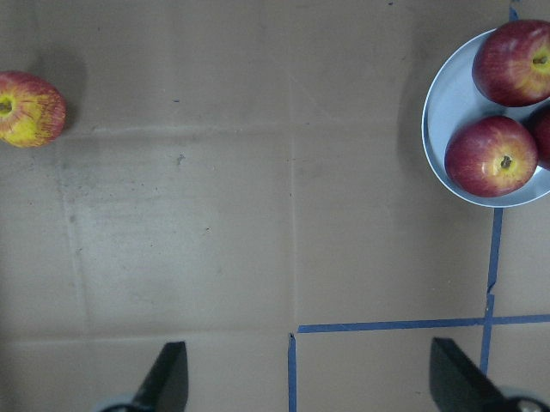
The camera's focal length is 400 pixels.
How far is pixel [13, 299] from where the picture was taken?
46.0 centimetres or so.

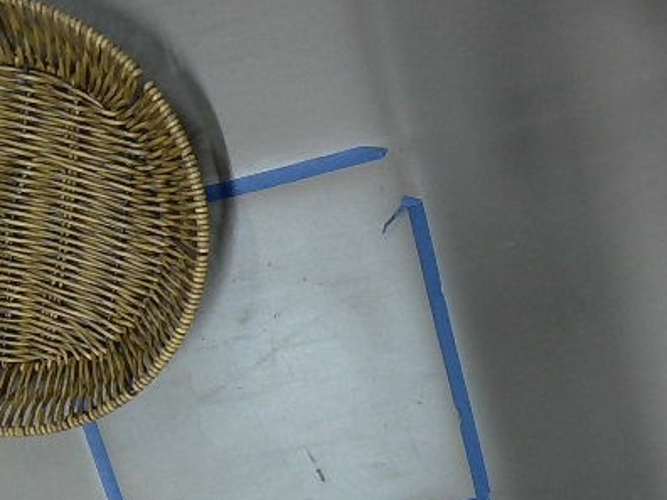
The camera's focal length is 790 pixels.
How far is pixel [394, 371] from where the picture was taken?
49.8 centimetres or so.

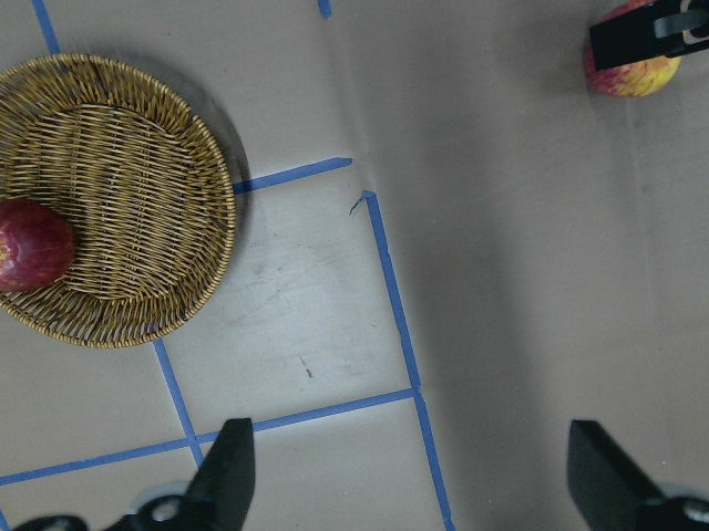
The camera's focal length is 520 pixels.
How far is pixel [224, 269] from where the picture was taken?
45.5 centimetres or so.

